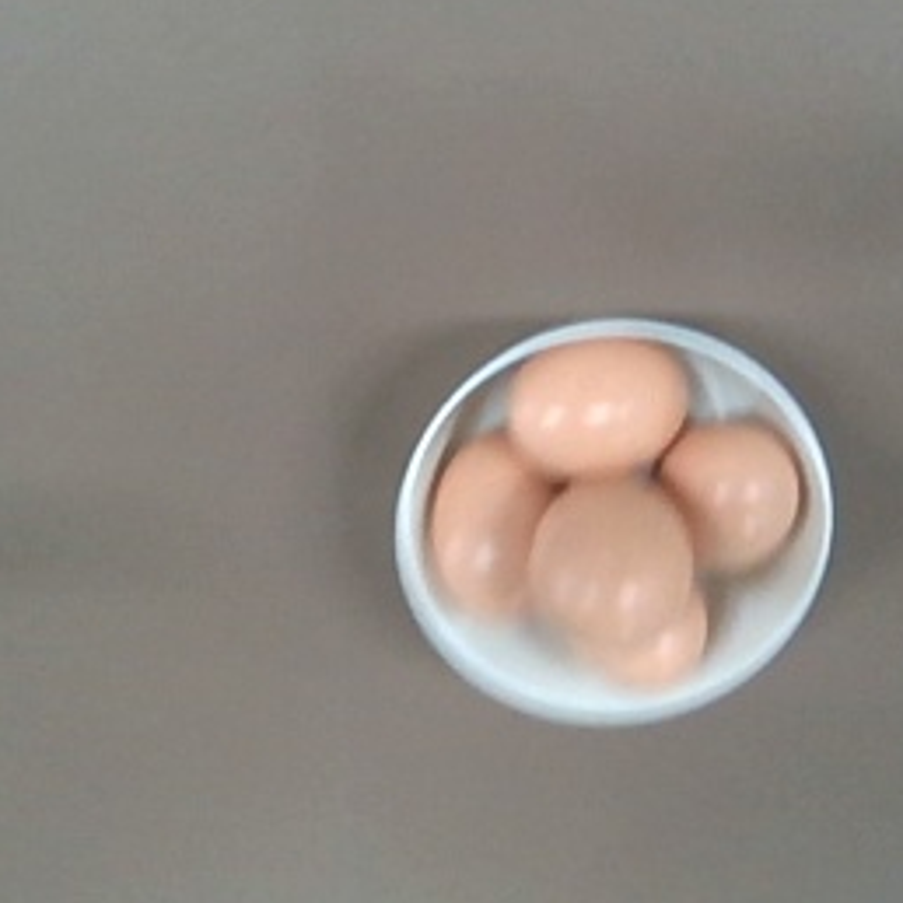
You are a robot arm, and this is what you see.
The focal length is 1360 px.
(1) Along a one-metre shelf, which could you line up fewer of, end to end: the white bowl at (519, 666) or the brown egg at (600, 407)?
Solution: The white bowl
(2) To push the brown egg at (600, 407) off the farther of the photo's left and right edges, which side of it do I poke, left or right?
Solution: Right
